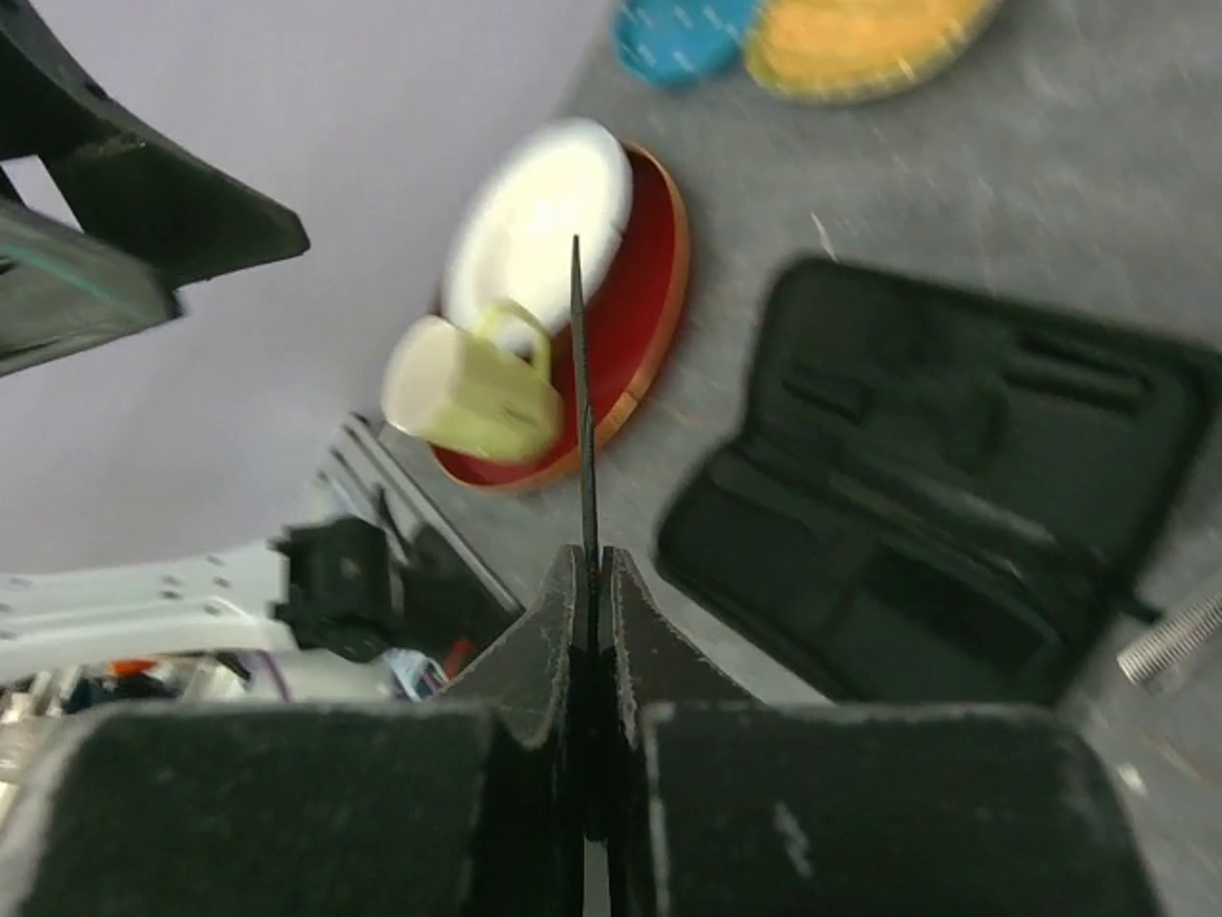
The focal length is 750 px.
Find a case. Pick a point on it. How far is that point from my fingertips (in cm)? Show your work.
Where the fingertips would meet: at (597, 565), depth ≈ 14.9 cm
Case: at (936, 501), depth ≈ 36.4 cm
Ahead = object depth − fingertip depth = 36.4 − 14.9 = 21.5 cm
Right of the fingertips ≈ 16.3 cm
Down from the fingertips ≈ -0.1 cm
Straight-line distance = √(ahead² + right² + down²) = √(21.5² + 16.3² + (-0.1)²) = 27.0 cm
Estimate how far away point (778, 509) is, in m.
0.421
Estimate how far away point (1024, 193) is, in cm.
38.9
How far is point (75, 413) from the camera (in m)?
0.650
